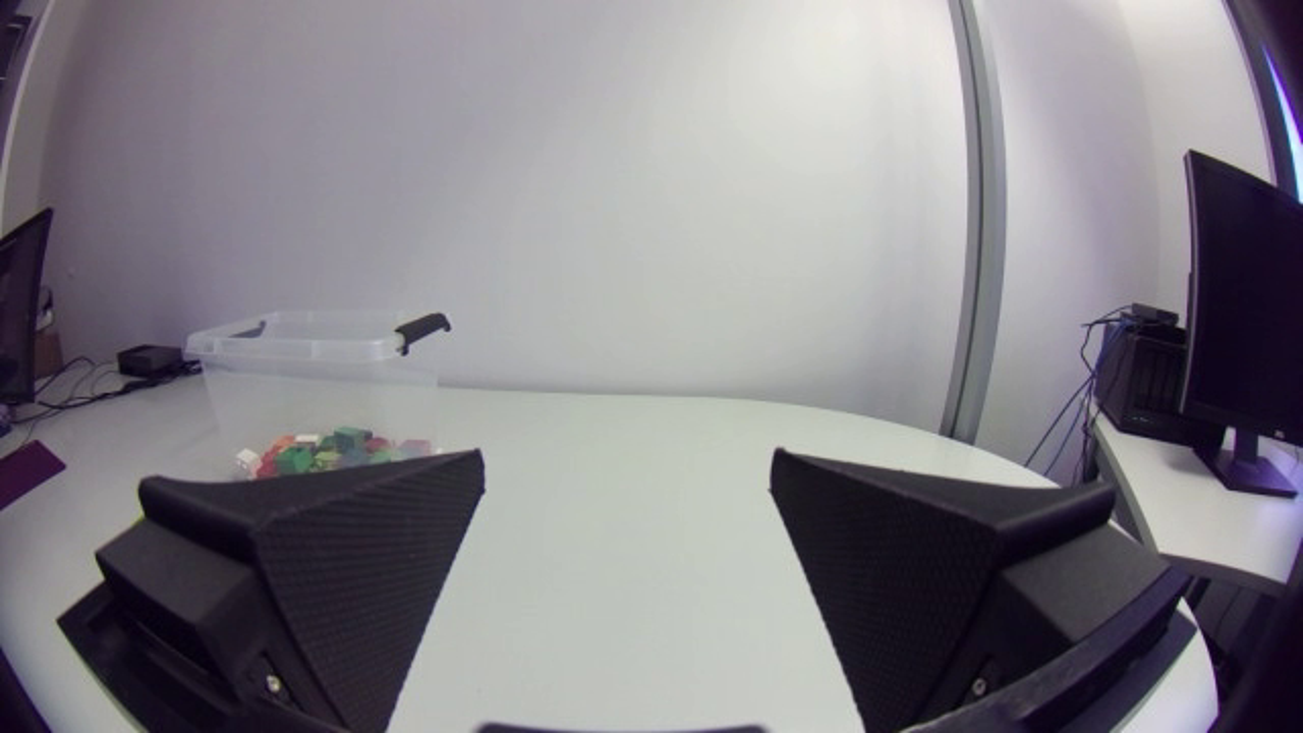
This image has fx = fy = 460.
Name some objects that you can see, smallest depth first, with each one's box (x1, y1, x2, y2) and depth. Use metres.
- clear plastic bin: [185, 312, 448, 478]; 0.342 m
- colored cube: [334, 428, 373, 454]; 0.359 m
- colored cube: [275, 446, 314, 474]; 0.366 m

